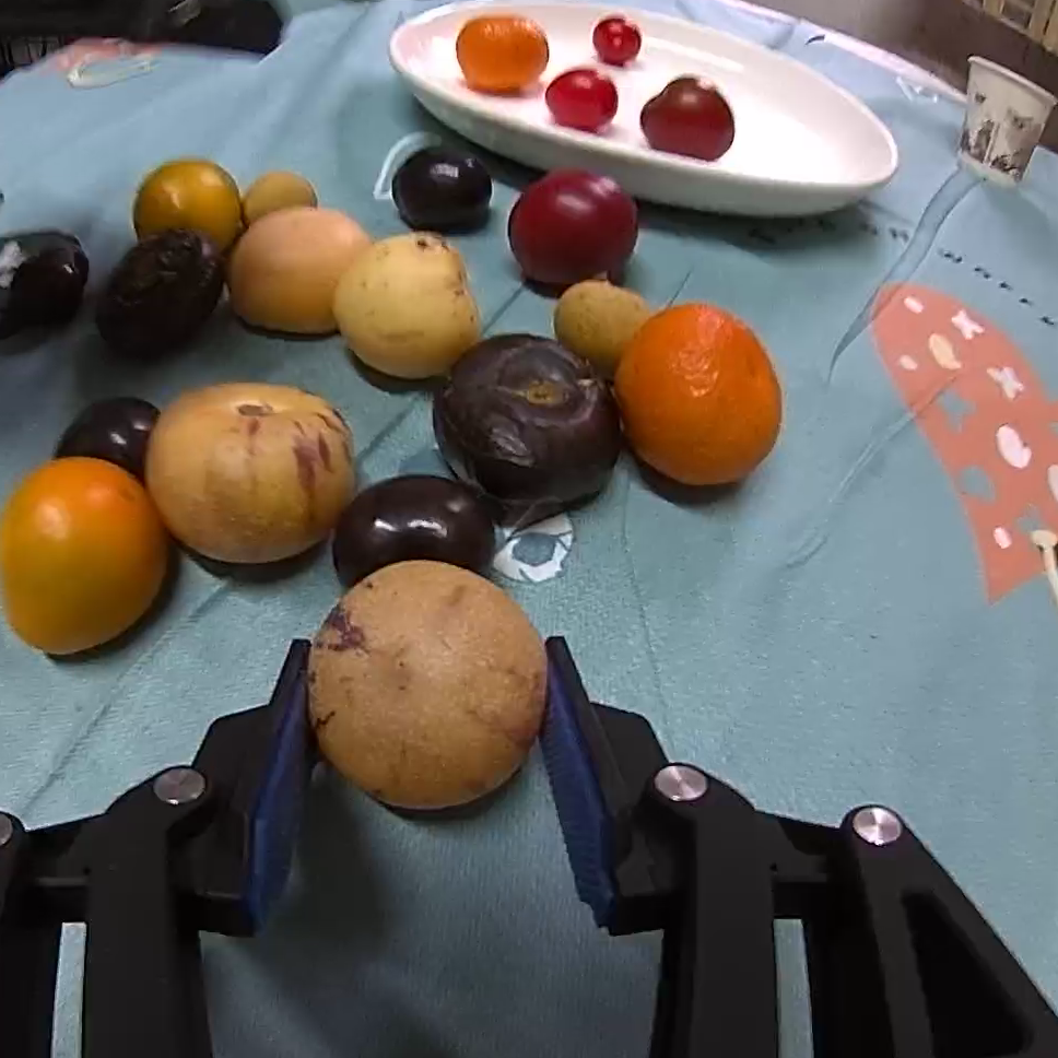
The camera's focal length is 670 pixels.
### Find the true width of the tan fruit at 250,471. Give it in centimeters.
4.3cm

### What's the distance to the white plate from the camera position, in centimeters?
27.5cm

### Quick check: how far is the tan fruit at 250,471 from the white plate at 809,151, in centimeters?
32.3cm

